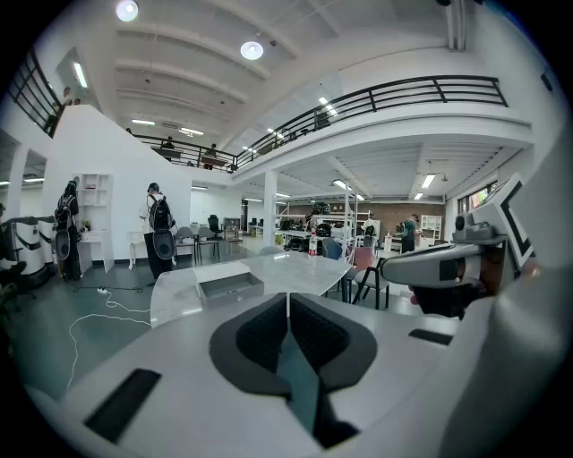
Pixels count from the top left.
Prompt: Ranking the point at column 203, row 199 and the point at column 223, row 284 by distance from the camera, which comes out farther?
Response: The point at column 203, row 199

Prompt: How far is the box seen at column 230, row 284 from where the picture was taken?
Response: Around 1.9ft

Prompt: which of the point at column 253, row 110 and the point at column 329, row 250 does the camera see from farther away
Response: The point at column 253, row 110

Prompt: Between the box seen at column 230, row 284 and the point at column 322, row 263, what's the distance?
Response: Around 2.2ft

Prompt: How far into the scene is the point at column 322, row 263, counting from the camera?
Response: Around 3.3ft

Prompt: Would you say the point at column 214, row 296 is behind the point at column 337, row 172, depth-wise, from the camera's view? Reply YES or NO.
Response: NO

